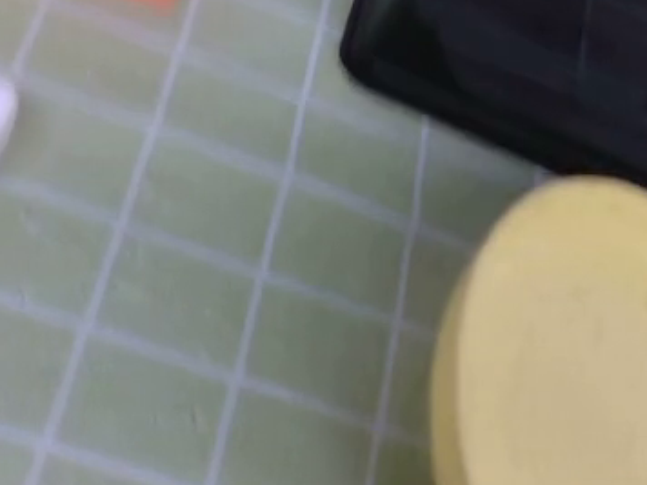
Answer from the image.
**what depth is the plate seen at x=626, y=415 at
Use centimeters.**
The depth is 35.2 centimeters.

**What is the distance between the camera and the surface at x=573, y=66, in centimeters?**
Roughly 43.7 centimeters from the viewpoint.

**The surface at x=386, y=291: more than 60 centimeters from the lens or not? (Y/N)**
N

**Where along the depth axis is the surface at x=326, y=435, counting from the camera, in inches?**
Approximately 13.3 inches.

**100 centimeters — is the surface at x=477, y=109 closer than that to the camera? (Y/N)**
Y

